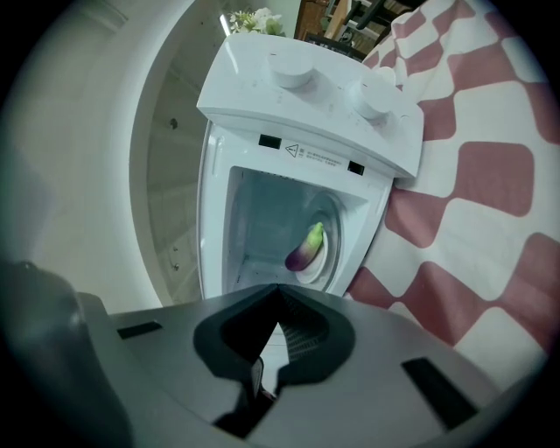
1. In the actual world, the spot at (307,174) is how far from the spot at (332,144)?
a) 6.1 centimeters b) 4.0 centimeters
b) 4.0 centimeters
2. Using depth, how far is the spot at (295,140) from the spot at (236,167)?
a) 12.2 centimeters b) 7.1 centimeters c) 4.2 centimeters d) 20.7 centimeters
b) 7.1 centimeters
3. Find the distance between the spot at (242,303) and the spot at (335,107).
a) 16.6 centimeters b) 33.8 centimeters
a) 16.6 centimeters
4. Give me the range from the camera to the spot at (236,167).
a) 14.1 centimeters b) 7.4 centimeters
a) 14.1 centimeters
5. Is the spot at (245,142) less than 5 centimeters from the camera?
a) Yes b) No
b) No
6. is the camera less than 17 centimeters away from the spot at (335,107)
a) Yes b) No
a) Yes
7. What's the depth of the spot at (295,140) in this frame?
a) 7.9 centimeters b) 19.8 centimeters c) 12.5 centimeters d) 31.4 centimeters
c) 12.5 centimeters
